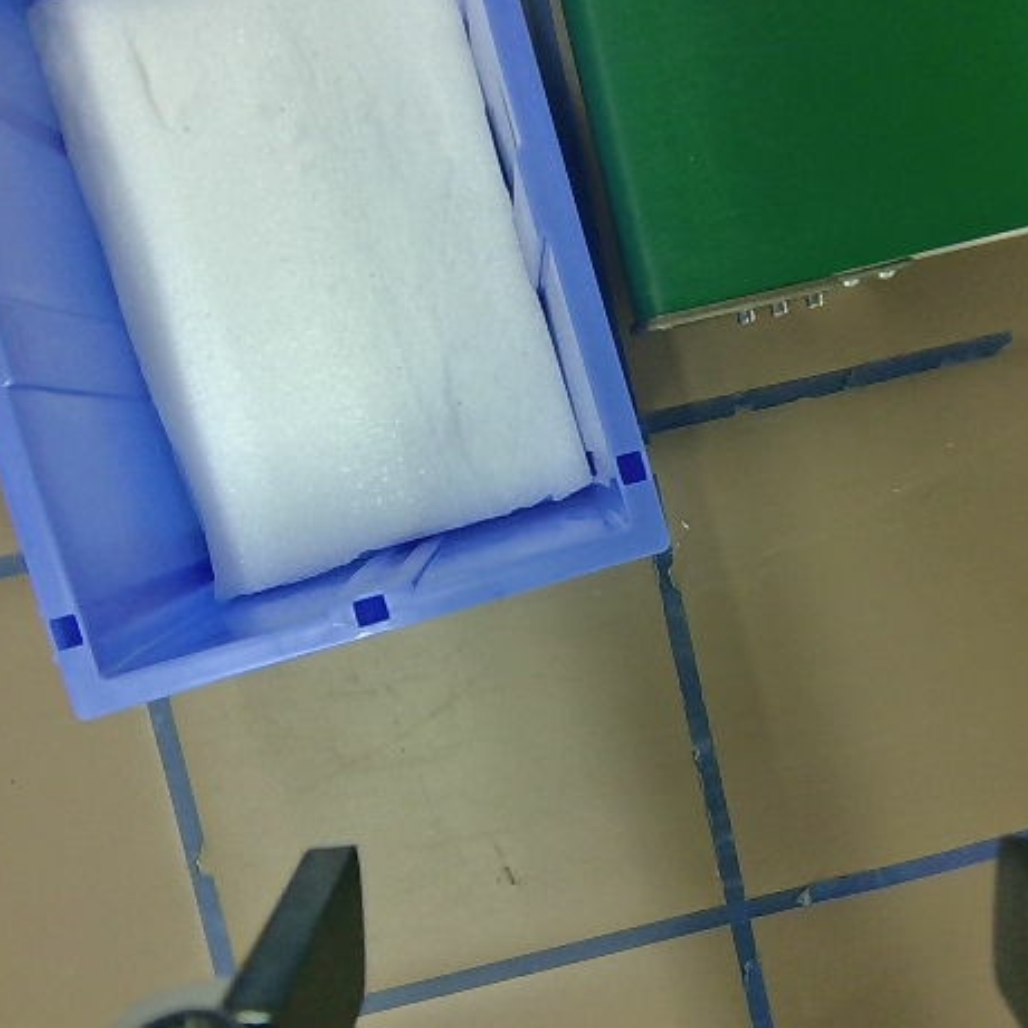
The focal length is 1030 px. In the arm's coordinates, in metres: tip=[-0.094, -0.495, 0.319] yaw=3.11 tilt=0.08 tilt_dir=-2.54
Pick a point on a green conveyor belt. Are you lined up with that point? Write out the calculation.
Green conveyor belt: at (810, 117)
Going straight down, the gripper lands at: (571, 580)
Error right in the image ≈ 0.091 m
Error up in the image ≈ 0.189 m
Image right, in the arm's axes = (cos(yaw), sin(yaw)) = (cos(3.11), sin(3.11)) = (-1.000, 0.032)
Image up, in the arm's axes = (-sin(yaw), cos(yaw)) = (-0.032, -1.000)
Move = error right × image right + error up × image up = 0.091 × (-1.000, 0.032) + 0.189 × (-0.032, -1.000) = (-0.097, -0.186) m
New position = tip + move = (-0.094, -0.495) + (-0.097, -0.186) = (-0.191, -0.681) m
Length of the move = √((-0.097)² + (-0.186)²) = 0.210 m
Lined up (within 0.02 m)? 0.210 ≥ 0.02, so no
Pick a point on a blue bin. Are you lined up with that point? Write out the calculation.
Blue bin: at (139, 626)
Going straight down, the gripper lands at: (571, 580)
Error right in the image ≈ -0.158 m
Error up in the image ≈ 0.001 m
Image right, in the arm's axes = (cos(yaw), sin(yaw)) = (cos(3.11), sin(3.11)) = (-1.000, 0.032)
Image up, in the arm's axes = (-sin(yaw), cos(yaw)) = (-0.032, -1.000)
Move = error right × image right + error up × image up = -0.158 × (-1.000, 0.032) + 0.001 × (-0.032, -1.000) = (0.158, -0.006) m
New position = tip + move = (-0.094, -0.495) + (0.158, -0.006) = (0.064, -0.501) m
Length of the move = √(0.158² + (-0.006)²) = 0.158 m
Lined up (within 0.02 m)? 0.158 ≥ 0.02, so no
